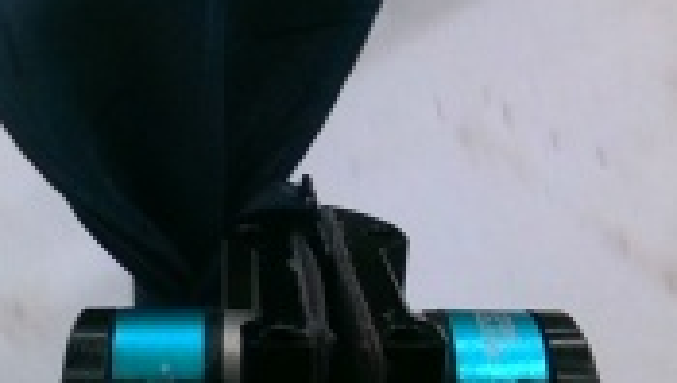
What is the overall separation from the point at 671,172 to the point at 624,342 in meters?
0.066

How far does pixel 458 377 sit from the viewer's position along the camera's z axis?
0.085 m

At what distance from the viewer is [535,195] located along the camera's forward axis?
249 millimetres

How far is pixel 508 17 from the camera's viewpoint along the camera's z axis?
30.3cm

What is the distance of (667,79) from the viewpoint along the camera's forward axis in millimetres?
291

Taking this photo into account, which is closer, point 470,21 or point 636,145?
point 636,145

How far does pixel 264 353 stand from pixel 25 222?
0.509 feet

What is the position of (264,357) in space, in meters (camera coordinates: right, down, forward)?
(-0.007, 0.016, 0.081)

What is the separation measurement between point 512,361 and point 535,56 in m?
0.219

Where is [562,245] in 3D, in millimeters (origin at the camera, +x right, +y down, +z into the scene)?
(60, 15, 238)

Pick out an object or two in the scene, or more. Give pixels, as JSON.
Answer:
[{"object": "dark blue cloth", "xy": [168, 106]}]

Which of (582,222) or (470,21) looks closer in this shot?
(582,222)

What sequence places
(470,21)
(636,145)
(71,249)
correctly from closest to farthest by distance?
(71,249)
(636,145)
(470,21)

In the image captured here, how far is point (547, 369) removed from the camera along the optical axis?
86 millimetres

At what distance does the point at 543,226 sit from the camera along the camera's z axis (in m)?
0.241

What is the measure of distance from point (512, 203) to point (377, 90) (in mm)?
56

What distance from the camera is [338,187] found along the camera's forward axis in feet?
0.784

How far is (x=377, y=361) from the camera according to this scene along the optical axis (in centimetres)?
8.2
